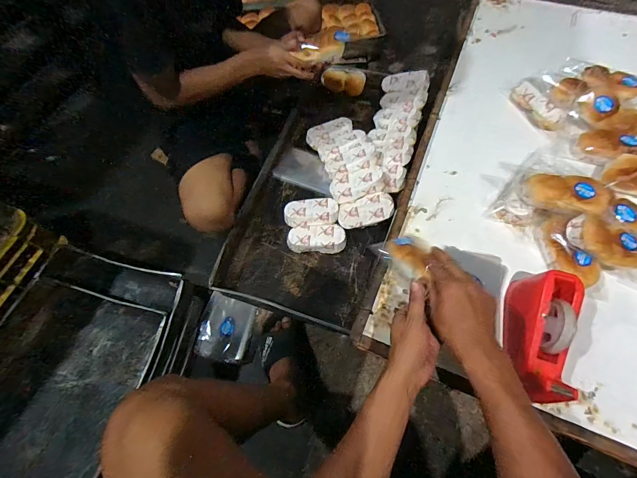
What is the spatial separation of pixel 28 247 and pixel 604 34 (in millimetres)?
1622

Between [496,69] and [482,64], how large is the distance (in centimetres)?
4.3

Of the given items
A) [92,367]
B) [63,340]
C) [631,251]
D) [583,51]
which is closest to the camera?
[631,251]

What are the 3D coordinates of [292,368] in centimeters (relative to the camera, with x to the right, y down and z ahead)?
(-6.4, 32.0, 76.3)

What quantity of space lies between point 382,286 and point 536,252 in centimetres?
31.3

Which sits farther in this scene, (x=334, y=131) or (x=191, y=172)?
(x=334, y=131)

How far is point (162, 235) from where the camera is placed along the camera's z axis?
1075mm

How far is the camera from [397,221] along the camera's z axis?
25.31 inches

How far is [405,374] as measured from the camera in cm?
38.0

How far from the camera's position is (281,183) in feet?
2.929

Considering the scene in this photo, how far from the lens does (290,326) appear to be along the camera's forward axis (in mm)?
790

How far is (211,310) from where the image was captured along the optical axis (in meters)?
0.836

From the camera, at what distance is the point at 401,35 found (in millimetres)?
1732

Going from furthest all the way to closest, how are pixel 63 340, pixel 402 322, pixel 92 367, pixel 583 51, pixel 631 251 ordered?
pixel 583 51, pixel 63 340, pixel 92 367, pixel 631 251, pixel 402 322

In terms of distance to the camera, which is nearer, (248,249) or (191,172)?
(191,172)

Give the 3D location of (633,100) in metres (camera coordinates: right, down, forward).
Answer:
(0.776, -0.341, 0.757)

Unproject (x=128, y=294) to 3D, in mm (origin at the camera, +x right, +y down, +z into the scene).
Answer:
(-464, 135, 750)

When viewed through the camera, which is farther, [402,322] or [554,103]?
[554,103]

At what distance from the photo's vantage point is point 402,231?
642mm

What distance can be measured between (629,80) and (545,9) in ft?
1.300

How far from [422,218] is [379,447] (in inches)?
17.43

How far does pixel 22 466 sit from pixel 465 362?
2.790 ft

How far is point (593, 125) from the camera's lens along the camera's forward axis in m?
0.701
